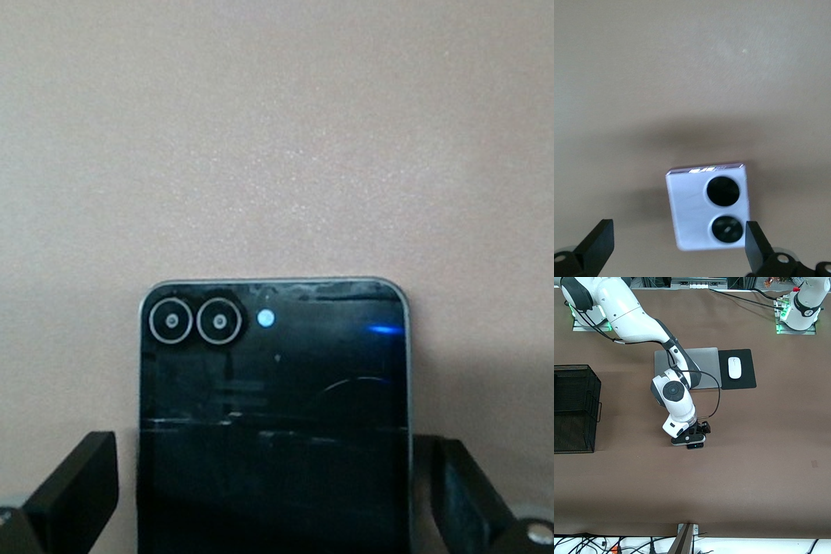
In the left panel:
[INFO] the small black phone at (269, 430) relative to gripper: left 0 centimeters, up 2 centimeters and back 2 centimeters
